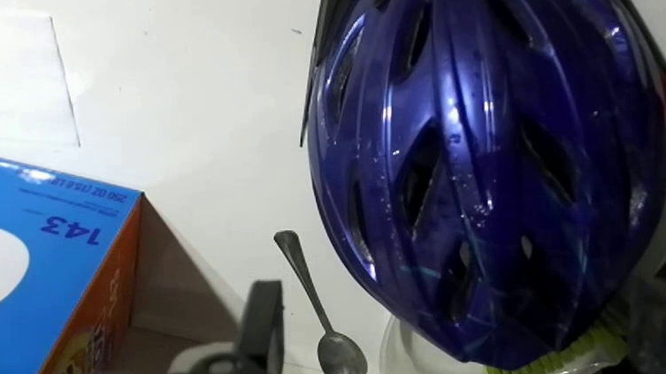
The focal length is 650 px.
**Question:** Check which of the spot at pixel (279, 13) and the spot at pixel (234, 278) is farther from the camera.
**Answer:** The spot at pixel (234, 278)

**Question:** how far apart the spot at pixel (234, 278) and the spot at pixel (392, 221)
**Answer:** 26.9 centimeters

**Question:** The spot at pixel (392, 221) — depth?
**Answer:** 33.4 centimeters

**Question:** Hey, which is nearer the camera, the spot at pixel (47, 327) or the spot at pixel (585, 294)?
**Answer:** The spot at pixel (585, 294)

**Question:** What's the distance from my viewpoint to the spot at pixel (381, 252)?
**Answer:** 34.7 centimeters

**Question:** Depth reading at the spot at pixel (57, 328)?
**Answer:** 39.6 centimeters

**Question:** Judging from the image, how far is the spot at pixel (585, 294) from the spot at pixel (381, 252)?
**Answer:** 11.0 centimeters

